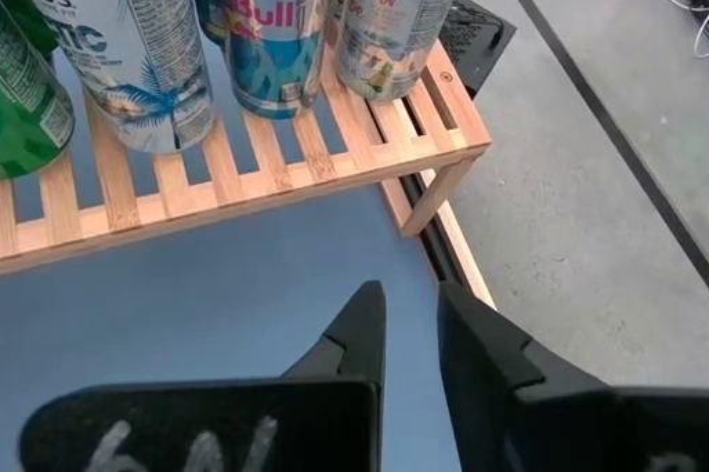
Q: fingertip offset to the can at (2, 112) in gripper frame?
A: left: 6.6 inches, down: 1.4 inches, forward: 3.6 inches B: right: 6.6 inches, down: 1.4 inches, forward: 3.6 inches C: right: 6.6 inches, up: 1.4 inches, forward: 3.6 inches D: left: 6.6 inches, up: 1.4 inches, forward: 3.6 inches
=> D
